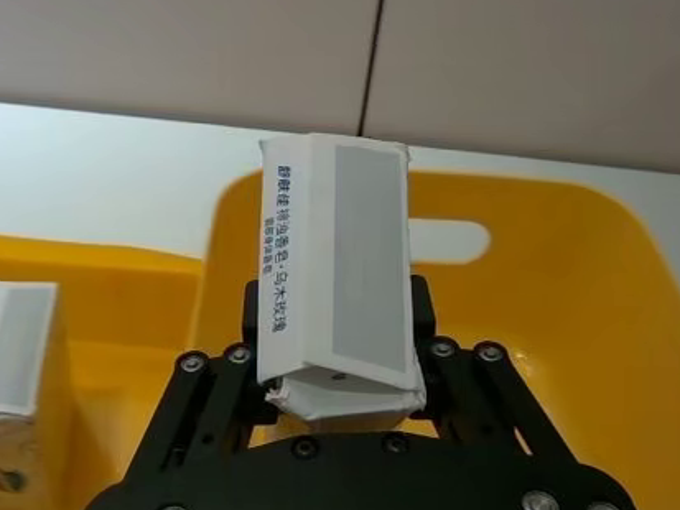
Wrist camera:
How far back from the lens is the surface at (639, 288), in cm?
29.7 cm.

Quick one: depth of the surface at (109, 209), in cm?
41.4 cm.

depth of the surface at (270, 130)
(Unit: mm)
490 mm.

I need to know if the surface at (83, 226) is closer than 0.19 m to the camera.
No.

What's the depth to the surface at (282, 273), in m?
0.140 m.

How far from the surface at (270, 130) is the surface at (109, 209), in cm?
14.0 cm.

